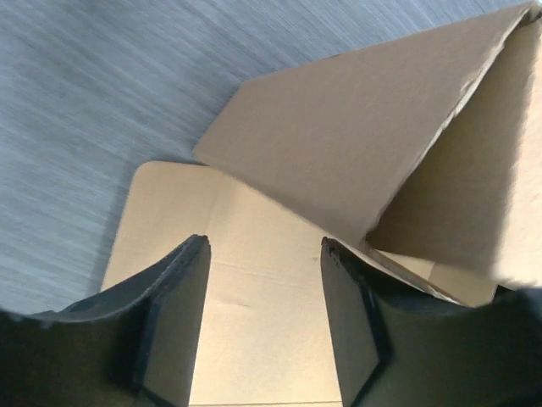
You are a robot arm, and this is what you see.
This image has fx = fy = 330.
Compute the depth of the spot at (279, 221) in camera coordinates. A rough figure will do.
259 millimeters
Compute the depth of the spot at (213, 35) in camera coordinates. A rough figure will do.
216 millimeters
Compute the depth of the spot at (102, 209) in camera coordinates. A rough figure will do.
205 millimeters
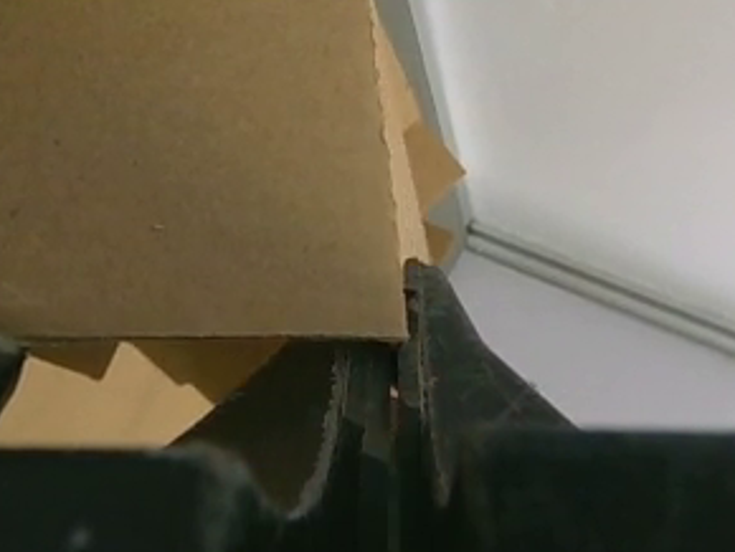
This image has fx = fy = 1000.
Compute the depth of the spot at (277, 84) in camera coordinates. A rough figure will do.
114 millimeters
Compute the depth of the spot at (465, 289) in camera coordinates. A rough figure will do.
1128 millimeters
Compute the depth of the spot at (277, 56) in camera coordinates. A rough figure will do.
114 millimeters
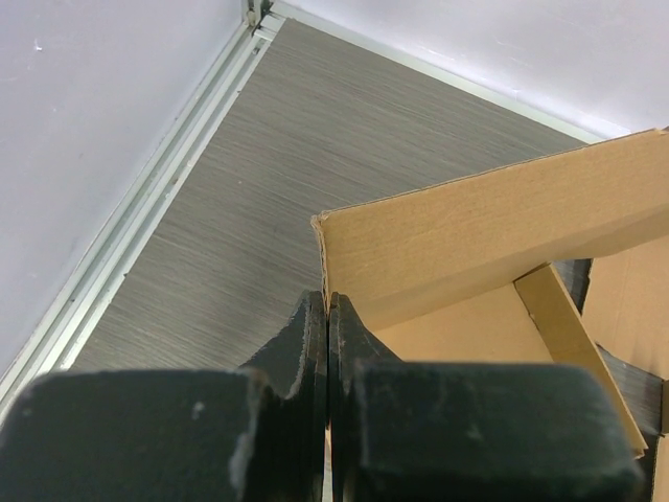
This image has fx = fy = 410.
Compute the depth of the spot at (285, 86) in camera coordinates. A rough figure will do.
501 millimeters
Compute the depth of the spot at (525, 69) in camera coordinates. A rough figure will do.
515 millimeters
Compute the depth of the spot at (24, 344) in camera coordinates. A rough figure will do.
413 millimeters
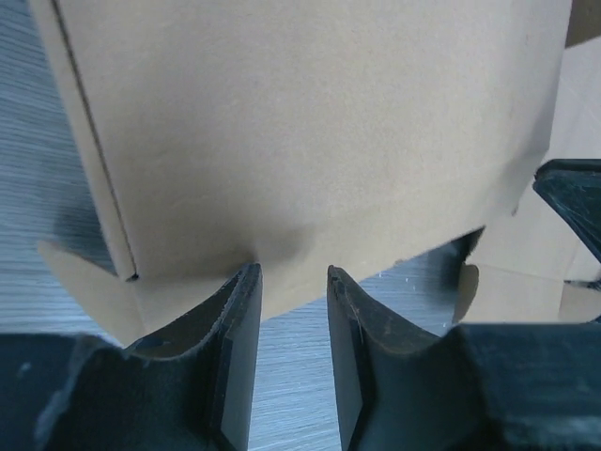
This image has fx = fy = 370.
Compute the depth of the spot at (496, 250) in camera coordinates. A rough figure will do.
350 millimeters
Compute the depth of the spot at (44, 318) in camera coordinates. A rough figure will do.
167 millimeters
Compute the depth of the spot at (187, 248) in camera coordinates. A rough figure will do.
126 millimeters
